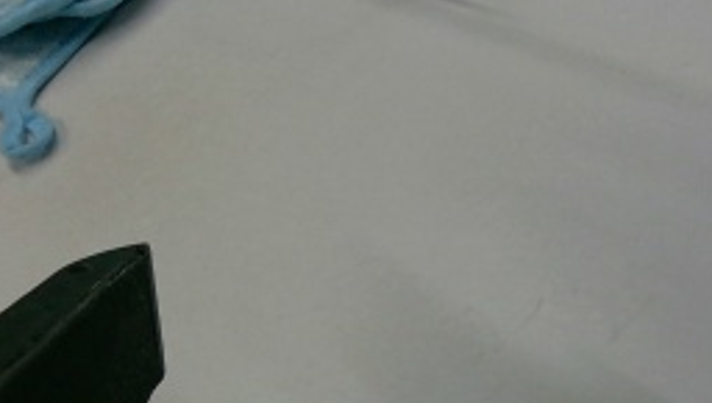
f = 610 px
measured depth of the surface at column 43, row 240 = 20.7 cm
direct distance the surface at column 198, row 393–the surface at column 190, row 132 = 10.4 cm
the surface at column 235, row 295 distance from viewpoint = 17.0 cm
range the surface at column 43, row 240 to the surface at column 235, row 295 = 8.1 cm
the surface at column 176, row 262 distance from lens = 18.4 cm
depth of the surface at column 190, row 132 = 22.4 cm
